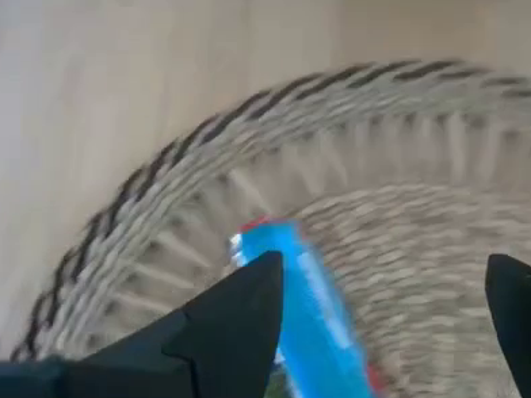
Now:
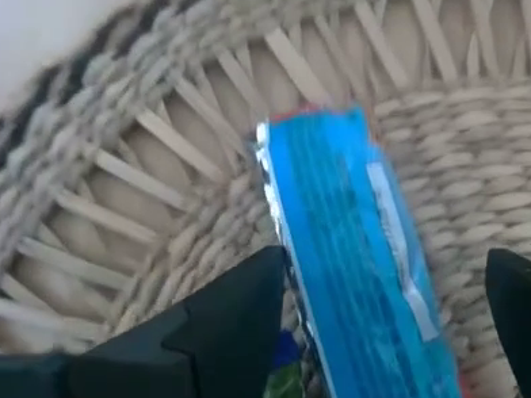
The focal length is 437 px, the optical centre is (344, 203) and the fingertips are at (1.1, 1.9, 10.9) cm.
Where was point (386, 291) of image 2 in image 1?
[317, 325]
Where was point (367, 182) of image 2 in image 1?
[299, 265]
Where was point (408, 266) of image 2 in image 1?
[331, 307]
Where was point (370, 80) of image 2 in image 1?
[297, 193]
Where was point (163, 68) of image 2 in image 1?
[168, 204]
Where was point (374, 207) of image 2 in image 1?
[305, 279]
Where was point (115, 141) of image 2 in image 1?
[144, 255]
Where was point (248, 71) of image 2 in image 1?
[221, 197]
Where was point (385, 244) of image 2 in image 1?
[313, 299]
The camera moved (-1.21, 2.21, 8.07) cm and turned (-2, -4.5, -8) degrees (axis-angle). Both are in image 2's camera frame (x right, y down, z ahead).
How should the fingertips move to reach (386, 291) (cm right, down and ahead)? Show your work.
Same point in image 1: (317, 325)
Lens distortion: small
Without the rotation = (317, 325) rotated by (2, 4.5, 8) degrees = (336, 306)
Parallax in x = 336 - 386 = -50 px
Pixels from centre = 336 - 344 = -8 px
Depth = (focal length × move right - pixels from centre × move ahead) / parallax = (437 × (-1.21) - (-8) × 8.07) / (-50) = (-528.77 - (-64.56)) / (-50) = -464.21 / (-50) = 9.3 cm
Right of the camera = (x - centre x) × depth / focal length = (386 - 344) × 9.3 / 437 = 0.9 cm
Down from the camera = (y - centre y) × depth / focal length = (291 - 203) × 9.3 / 437 = 1.9 cm
From the fingertips = (right, down, depth) - fingertips = (0.9, 1.9, 9.3) - (1.1, 1.9, 10.9) = (-0.2, 0.0, -1.6) cm
Is that point where the fingertips would close? yes
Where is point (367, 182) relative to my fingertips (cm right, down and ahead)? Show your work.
Same point in image 1: (299, 265)
Lens distortion: small
Without the rotation = (299, 265) rotated by (2, 4.5, 8) degrees = (326, 245)
Parallax in y = 245 - 182 = 63 px
Pixels from centre = 245 - 203 = 42 px
Depth = (focal length × move down - pixels from centre × move ahead) / parallax = (437 × 2.21 - 42 × 8.07) / 63 = (965.77 - 338.94) / 63 = 626.83 / 63 = 9.9 cm
Right of the camera = (x - centre x) × depth / focal length = (367 - 344) × 9.9 / 437 = 0.5 cm
Down from the camera = (y - centre y) × depth / focal length = (182 - 203) × 9.9 / 437 = -0.5 cm
From the fingertips = (right, down, depth) - fingertips = (0.5, -0.5, 9.9) - (1.1, 1.9, 10.9) = (-0.6, -2.4, -1.0) cm
Is that point where the fingertips would close? no
